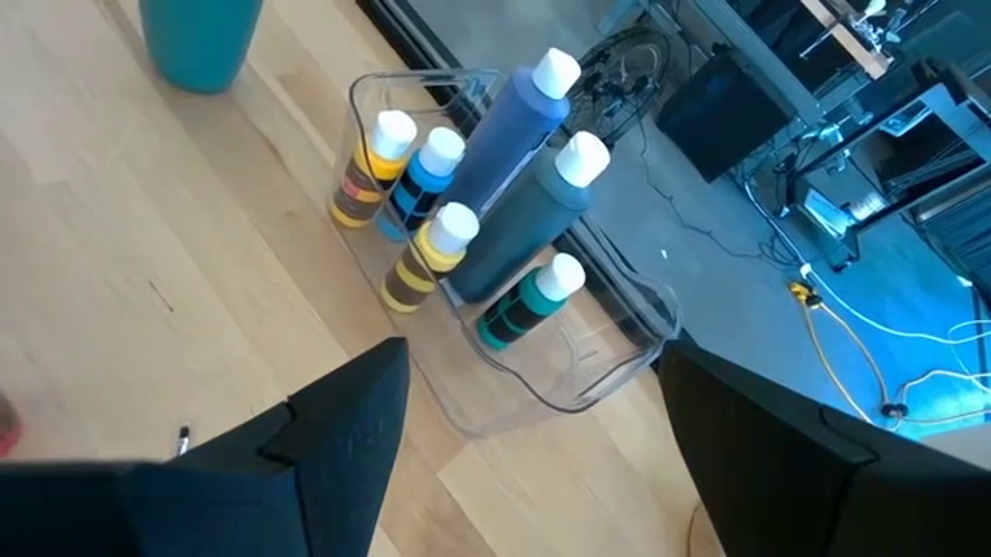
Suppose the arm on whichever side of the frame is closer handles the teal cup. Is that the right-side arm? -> No.
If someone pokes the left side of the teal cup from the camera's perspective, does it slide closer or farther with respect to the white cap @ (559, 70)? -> Closer.
